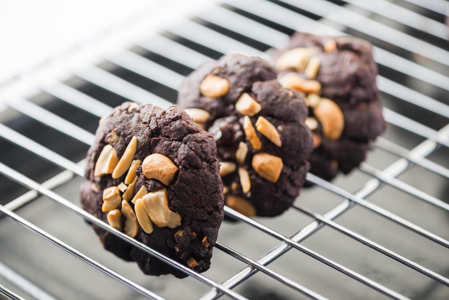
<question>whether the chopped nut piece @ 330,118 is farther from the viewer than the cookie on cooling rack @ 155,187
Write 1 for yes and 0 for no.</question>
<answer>1</answer>
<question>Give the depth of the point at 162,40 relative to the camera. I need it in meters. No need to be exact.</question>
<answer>It's roughly 0.43m from the lens.</answer>
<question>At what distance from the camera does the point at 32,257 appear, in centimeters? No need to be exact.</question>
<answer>Roughly 32cm.</answer>
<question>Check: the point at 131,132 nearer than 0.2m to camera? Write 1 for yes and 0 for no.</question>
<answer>0</answer>
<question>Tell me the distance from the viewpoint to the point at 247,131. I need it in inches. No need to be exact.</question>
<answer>12in from the camera.</answer>
